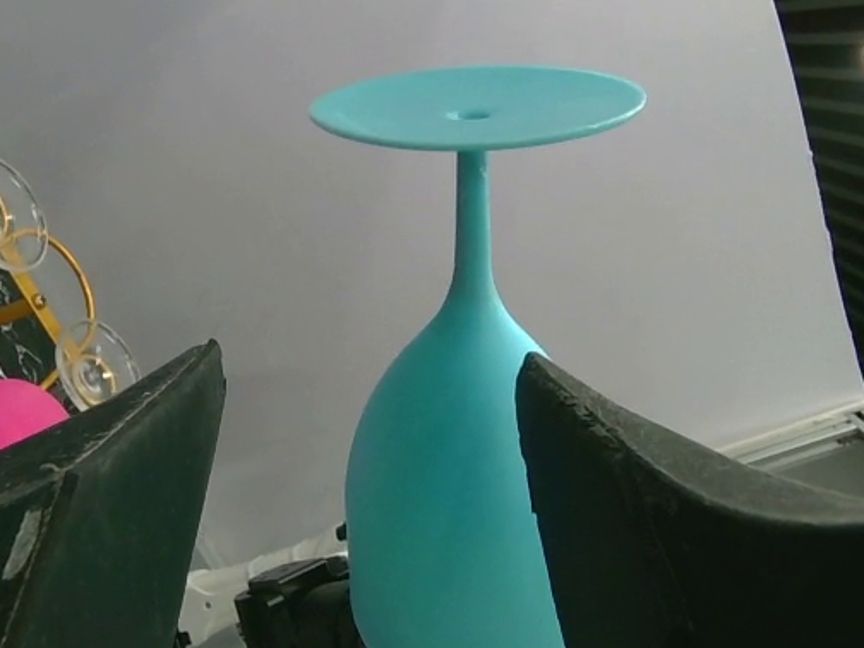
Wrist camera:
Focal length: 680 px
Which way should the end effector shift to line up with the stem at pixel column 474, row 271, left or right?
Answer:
right
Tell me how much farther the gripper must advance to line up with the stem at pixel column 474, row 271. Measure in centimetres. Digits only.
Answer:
3.6
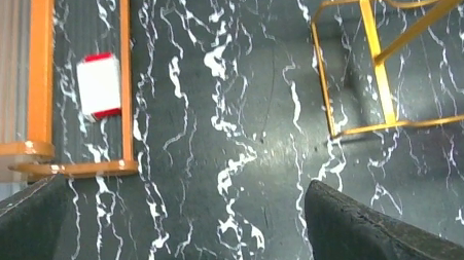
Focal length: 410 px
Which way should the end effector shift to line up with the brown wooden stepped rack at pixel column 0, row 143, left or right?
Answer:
left
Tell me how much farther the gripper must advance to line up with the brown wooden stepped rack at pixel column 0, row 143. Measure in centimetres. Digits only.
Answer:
14.4
